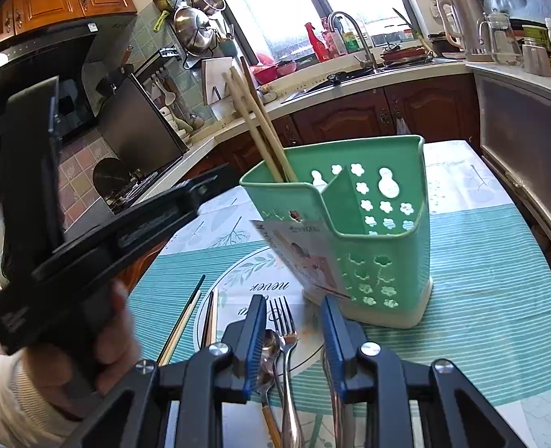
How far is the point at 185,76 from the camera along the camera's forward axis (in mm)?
1002

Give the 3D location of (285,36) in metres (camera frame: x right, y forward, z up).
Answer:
(0.037, 1.223, 1.170)

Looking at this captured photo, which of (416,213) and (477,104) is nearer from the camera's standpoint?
(416,213)

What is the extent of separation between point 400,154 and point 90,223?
68.3 centimetres

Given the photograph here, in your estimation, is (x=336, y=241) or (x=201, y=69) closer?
(x=336, y=241)

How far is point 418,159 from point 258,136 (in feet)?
0.405

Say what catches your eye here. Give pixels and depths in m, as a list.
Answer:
- green perforated plastic utensil holder [373, 241]: 0.134 m
- fork [284, 322]: 0.237 m
- spoon [270, 347]: 0.205 m

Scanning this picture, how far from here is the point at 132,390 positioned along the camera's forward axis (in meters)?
0.054

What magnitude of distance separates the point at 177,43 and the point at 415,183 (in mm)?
1259

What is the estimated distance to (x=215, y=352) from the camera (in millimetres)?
75

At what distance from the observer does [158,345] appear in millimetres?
285

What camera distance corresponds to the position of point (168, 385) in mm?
62

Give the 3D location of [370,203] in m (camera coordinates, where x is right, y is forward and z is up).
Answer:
(0.076, 0.188, 0.017)

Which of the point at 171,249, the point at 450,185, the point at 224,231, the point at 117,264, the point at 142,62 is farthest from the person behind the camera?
the point at 142,62

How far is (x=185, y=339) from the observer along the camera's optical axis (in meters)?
0.276

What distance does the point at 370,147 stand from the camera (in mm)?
159

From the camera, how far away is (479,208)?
0.227m

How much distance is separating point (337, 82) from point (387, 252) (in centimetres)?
89.1
